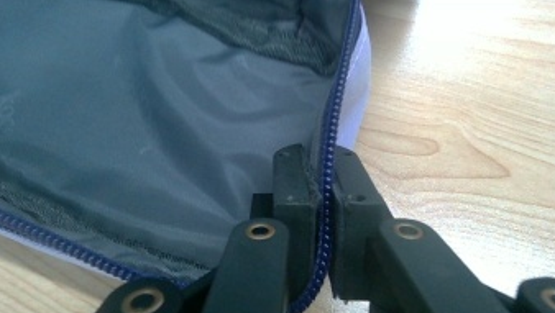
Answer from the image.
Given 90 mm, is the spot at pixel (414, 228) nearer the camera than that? Yes
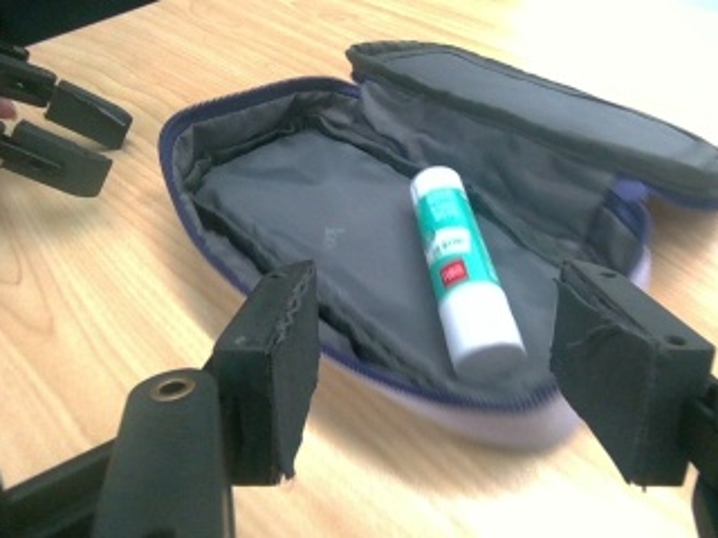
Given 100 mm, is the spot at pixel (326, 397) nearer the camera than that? No
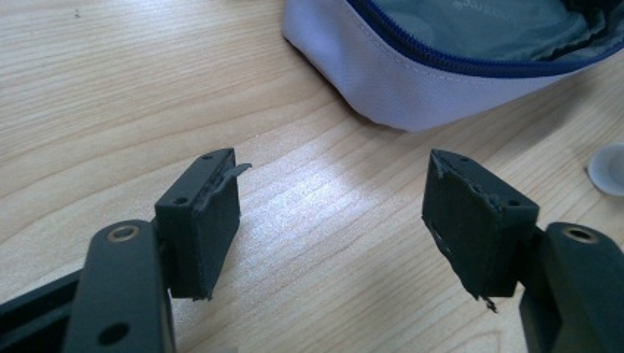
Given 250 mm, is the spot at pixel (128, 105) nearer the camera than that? Yes
